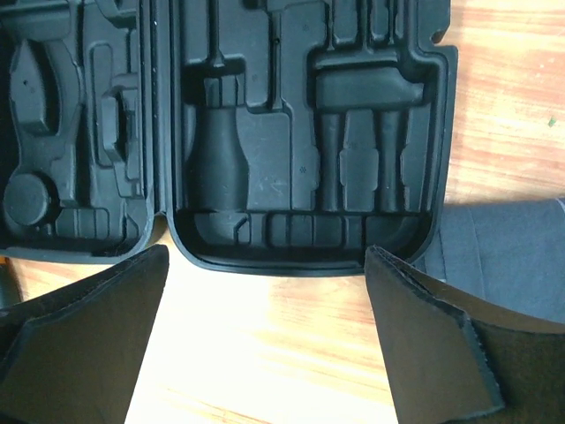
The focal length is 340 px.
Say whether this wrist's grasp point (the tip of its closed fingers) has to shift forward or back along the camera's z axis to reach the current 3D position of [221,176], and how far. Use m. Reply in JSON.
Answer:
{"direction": "forward", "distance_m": 0.055}

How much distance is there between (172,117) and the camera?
18.9 cm

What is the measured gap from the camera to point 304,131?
17.8cm

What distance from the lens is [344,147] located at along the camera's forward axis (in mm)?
175

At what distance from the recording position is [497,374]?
0.061m

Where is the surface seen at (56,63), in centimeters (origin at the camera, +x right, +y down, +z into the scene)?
(-14.9, -9.8, 22.7)

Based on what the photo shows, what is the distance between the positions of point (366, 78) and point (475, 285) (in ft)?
0.395

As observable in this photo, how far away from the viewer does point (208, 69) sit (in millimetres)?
196

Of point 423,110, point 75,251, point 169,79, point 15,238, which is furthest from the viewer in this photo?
point 15,238

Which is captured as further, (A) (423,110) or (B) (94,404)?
(A) (423,110)

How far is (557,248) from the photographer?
164mm

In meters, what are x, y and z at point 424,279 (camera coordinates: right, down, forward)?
(0.044, 0.021, 0.104)

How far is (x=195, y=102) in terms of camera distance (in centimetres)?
19.9

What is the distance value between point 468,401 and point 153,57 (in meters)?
0.205

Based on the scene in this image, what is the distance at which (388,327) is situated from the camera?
4.65 inches

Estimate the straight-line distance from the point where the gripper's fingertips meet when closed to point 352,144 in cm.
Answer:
7.2

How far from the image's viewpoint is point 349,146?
174mm

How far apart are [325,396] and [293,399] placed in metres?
0.021

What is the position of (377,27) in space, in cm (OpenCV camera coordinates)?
(4.8, -8.9, 16.6)

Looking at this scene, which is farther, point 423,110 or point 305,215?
point 305,215

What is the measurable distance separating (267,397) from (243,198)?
5.10 inches

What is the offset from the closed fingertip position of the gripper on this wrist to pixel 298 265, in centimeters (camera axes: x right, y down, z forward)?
(1.6, 0.9, 2.9)

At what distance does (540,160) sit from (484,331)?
0.159 meters

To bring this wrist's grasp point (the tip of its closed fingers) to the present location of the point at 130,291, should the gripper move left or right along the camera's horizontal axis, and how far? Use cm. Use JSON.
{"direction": "left", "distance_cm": 4.3}

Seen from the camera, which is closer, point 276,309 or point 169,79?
point 169,79

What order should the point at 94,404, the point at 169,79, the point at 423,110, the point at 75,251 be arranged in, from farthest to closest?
the point at 75,251
the point at 169,79
the point at 423,110
the point at 94,404

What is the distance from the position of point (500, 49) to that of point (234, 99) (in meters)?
0.148
